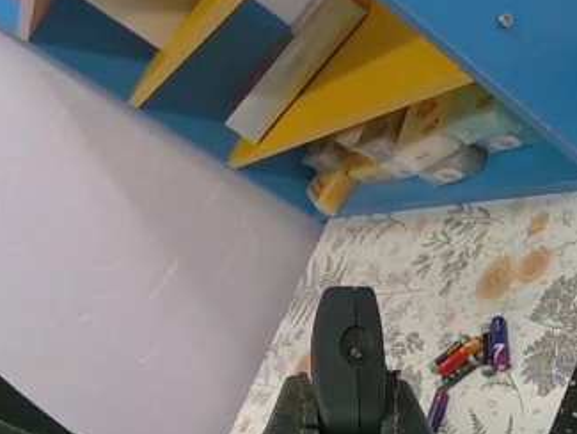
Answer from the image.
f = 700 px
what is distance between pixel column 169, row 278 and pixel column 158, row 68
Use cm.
26.1
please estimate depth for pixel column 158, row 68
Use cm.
70.8
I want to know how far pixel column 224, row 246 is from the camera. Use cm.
88.5
